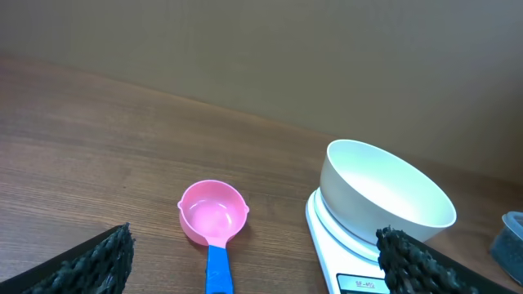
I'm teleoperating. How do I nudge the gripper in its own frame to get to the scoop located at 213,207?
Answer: left by 5.9 centimetres; down by 13.6 centimetres; forward by 18.8 centimetres
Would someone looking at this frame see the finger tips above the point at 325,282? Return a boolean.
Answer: true
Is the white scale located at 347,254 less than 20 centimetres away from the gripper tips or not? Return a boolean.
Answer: false
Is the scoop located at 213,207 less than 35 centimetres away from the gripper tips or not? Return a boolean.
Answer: true
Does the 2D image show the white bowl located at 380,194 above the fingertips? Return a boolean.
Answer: true
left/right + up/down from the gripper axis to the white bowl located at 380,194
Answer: right by 18.0 centimetres; down by 17.0 centimetres
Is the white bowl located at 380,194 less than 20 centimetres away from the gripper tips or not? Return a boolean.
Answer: false
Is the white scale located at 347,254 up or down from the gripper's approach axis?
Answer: down
